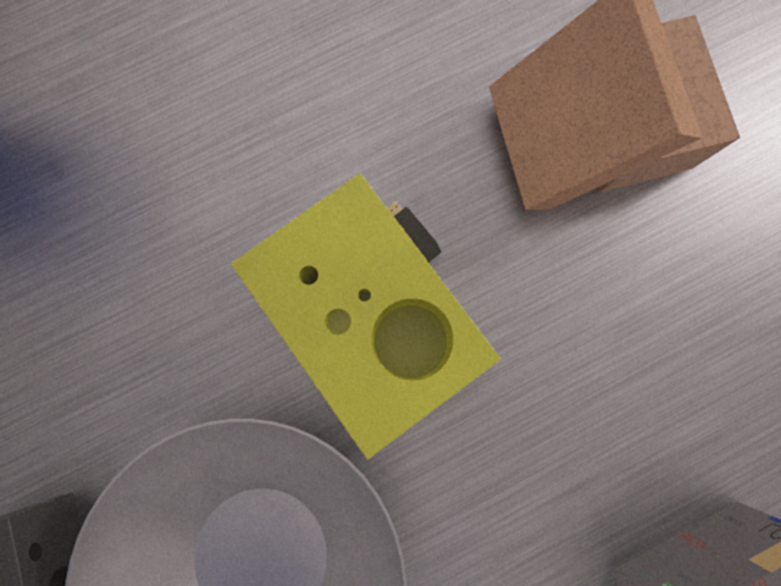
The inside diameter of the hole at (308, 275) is 0.010 m.
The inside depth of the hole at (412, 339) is 0.031 m.
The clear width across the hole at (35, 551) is 0.009 m.
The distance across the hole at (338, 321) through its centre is 0.013 m.
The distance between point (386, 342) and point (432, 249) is 0.062 m.
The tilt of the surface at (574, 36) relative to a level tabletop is 53 deg.
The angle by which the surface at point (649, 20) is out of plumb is 53 deg.
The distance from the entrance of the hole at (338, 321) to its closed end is 0.008 m.
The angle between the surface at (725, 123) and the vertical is 90 deg.
